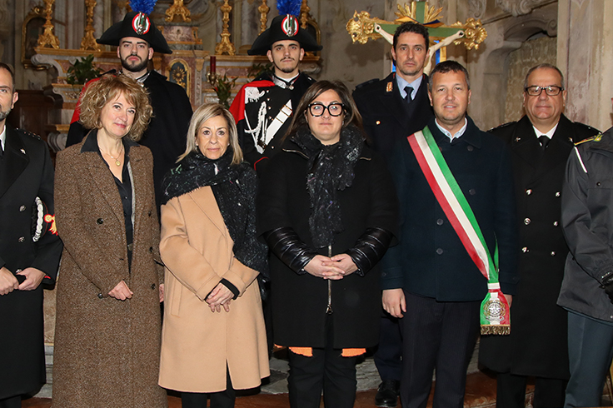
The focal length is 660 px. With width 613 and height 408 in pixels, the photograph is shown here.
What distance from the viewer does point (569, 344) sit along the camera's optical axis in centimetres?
319

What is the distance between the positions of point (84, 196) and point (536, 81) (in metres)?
2.15

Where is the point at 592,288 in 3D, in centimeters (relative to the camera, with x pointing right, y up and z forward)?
(123, -36, 305)

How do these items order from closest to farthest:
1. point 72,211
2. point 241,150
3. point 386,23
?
1. point 72,211
2. point 241,150
3. point 386,23

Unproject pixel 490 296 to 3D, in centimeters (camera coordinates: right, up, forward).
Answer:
(78, -39, 297)

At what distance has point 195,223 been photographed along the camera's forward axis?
2824 millimetres

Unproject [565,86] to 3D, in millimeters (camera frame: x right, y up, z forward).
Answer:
(2182, 1010, 5828)

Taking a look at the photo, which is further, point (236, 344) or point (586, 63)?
point (586, 63)

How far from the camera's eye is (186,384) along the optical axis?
2.81m

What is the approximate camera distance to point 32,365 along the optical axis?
9.37 ft

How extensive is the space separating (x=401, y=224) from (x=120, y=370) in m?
1.37

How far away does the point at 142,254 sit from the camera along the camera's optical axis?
111 inches

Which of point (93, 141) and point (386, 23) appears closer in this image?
point (93, 141)

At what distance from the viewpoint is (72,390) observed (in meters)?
2.77

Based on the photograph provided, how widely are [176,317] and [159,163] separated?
1.10m

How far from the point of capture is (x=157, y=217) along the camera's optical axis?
9.94 ft

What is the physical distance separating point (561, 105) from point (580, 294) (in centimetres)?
89

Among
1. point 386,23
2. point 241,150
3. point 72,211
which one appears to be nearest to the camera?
point 72,211

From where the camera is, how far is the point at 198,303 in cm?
283

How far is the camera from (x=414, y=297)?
3022 millimetres

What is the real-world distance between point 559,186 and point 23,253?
2444mm

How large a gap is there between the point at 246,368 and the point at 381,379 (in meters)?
1.43

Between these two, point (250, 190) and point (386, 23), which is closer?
point (250, 190)
